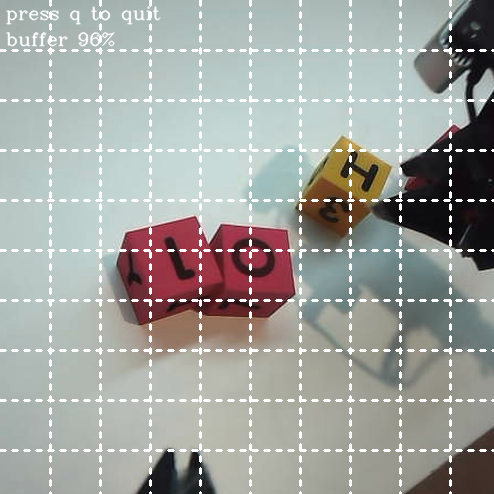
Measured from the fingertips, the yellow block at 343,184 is 13.1 inches away.
